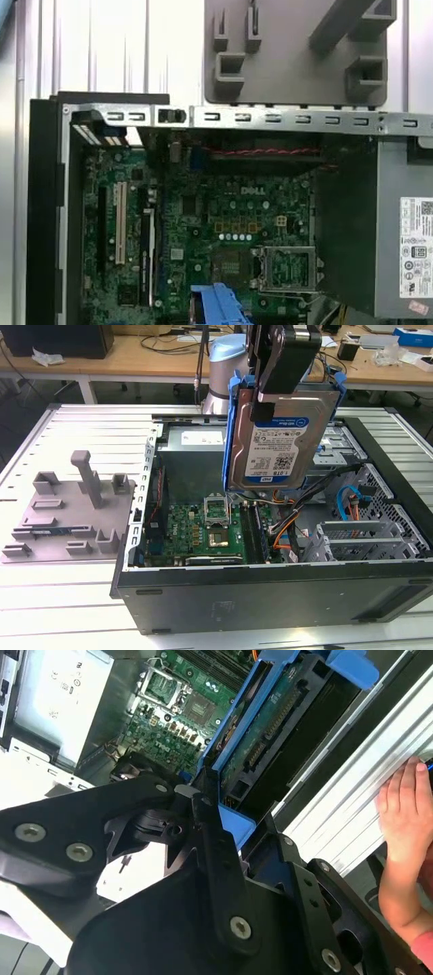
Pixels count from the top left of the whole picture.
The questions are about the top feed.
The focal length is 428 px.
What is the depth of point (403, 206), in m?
0.327
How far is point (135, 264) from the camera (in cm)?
45.6
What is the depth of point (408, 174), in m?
0.327
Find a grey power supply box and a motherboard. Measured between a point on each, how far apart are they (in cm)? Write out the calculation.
Grey power supply box: pixel (416, 235), depth ≈ 32.7 cm
Motherboard: pixel (222, 235), depth ≈ 45.5 cm
Gap across the image ≈ 14.2 cm
Depth gap = 45.5 - 32.7 = 12.8 cm
Total distance = sqrt(gap across the image^2 + depth gap^2) = sqrt(14.2^2 + 12.8^2) = 19.1 cm
